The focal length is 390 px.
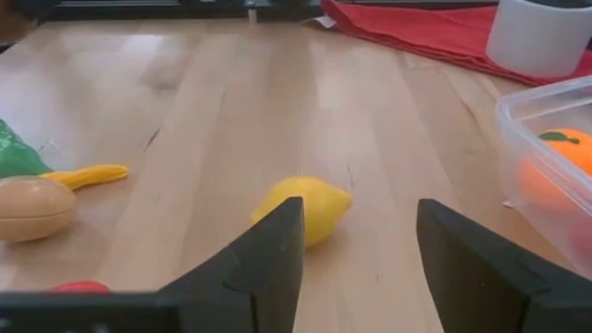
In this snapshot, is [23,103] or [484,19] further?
[484,19]

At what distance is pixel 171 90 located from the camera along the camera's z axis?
1.324 feet

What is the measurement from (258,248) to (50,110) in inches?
15.23

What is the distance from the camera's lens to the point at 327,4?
505mm

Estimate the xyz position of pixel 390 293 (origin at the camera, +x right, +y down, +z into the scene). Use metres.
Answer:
(0.054, 0.073, 0.219)

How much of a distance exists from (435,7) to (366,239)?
43.7cm

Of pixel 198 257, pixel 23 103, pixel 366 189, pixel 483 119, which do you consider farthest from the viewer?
pixel 23 103

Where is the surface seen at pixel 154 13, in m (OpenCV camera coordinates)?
(-0.201, -0.219, 0.559)

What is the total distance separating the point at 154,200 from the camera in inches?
11.14

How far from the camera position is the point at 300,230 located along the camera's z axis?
0.092 meters

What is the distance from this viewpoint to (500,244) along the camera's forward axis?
0.073 metres

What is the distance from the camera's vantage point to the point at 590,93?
0.258m

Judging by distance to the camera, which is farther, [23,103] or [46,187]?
[23,103]

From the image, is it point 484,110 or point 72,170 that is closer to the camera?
point 72,170

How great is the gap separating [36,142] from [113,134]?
6.2 cm

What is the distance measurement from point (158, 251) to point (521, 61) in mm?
396

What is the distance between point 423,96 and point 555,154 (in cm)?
19.1

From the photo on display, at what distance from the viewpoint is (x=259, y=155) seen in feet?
1.041

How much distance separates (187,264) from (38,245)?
10.0cm

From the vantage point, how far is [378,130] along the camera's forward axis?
0.337 m

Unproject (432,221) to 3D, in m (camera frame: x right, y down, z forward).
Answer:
(0.033, 0.013, 0.091)

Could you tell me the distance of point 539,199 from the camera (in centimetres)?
22.7

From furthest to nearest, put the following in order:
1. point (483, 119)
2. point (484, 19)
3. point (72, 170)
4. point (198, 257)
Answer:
point (484, 19) → point (483, 119) → point (72, 170) → point (198, 257)
